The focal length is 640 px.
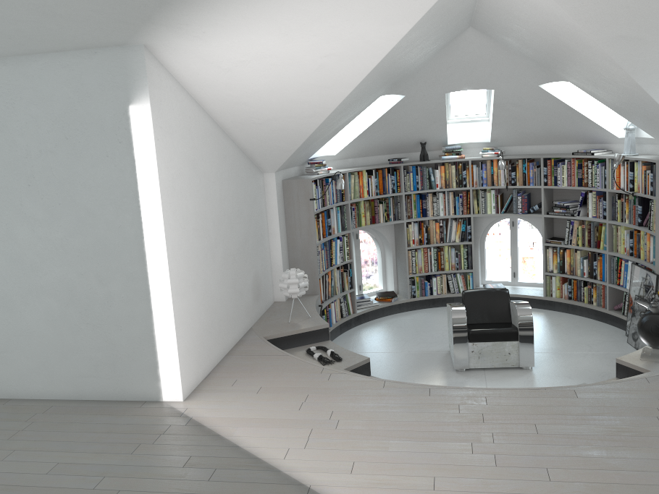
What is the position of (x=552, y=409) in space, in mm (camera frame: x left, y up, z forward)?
(-1486, -1082, 4329)

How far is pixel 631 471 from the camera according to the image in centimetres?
357

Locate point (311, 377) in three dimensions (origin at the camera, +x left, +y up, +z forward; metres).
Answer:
(0.15, -1.03, 5.15)

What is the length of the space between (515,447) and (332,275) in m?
4.37

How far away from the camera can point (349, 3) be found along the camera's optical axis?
12.7ft

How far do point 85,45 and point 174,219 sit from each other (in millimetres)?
1368

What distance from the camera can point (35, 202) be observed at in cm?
474

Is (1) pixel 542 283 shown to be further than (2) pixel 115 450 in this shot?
Yes

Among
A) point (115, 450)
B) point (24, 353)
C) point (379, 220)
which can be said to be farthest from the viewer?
point (379, 220)

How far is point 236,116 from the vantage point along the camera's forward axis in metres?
5.55

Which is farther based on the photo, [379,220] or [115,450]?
[379,220]

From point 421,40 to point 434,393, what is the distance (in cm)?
272

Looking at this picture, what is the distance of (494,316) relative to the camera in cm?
707

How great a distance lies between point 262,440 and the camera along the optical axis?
4.19 meters

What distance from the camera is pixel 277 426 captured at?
4363mm

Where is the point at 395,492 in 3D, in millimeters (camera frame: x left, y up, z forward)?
(-353, -1322, 3523)

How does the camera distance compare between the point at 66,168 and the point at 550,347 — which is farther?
the point at 550,347

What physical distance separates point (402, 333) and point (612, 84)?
389 cm

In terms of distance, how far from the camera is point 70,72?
4.49 m

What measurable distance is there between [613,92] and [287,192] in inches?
139

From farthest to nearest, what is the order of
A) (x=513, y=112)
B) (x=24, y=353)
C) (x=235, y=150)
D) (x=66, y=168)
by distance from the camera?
(x=513, y=112)
(x=235, y=150)
(x=24, y=353)
(x=66, y=168)

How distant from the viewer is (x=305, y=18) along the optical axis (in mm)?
4027

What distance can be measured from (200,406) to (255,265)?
2.17m
